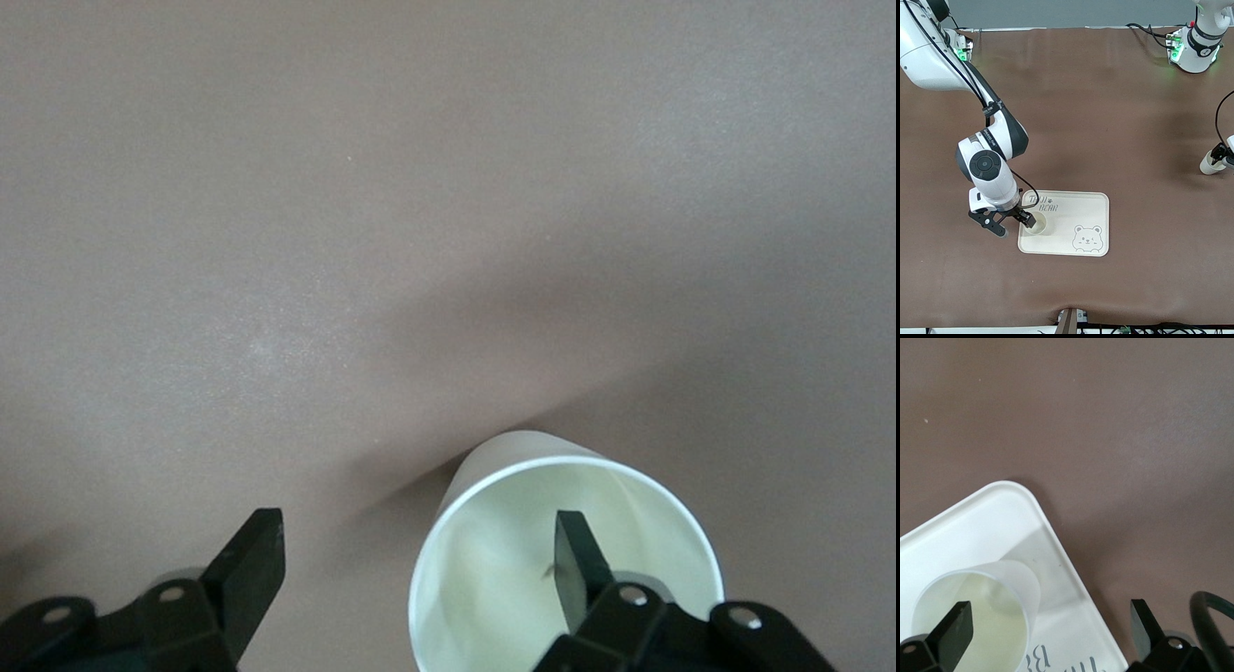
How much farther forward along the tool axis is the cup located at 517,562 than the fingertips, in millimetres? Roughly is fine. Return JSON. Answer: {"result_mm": 42}
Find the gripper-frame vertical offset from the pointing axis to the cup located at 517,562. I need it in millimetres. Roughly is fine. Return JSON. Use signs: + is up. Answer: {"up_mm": -26}
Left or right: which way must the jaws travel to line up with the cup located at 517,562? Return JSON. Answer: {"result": "right"}
